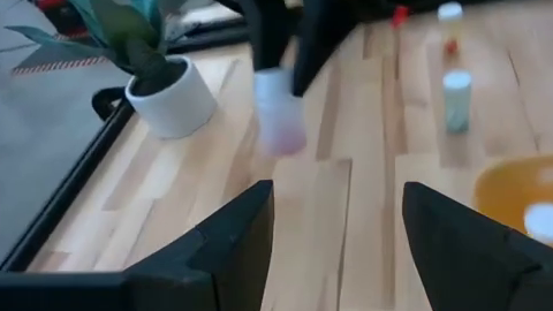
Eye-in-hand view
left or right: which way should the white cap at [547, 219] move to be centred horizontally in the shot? Left.
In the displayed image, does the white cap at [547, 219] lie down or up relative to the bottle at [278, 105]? Down.
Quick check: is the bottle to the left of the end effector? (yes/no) Yes.
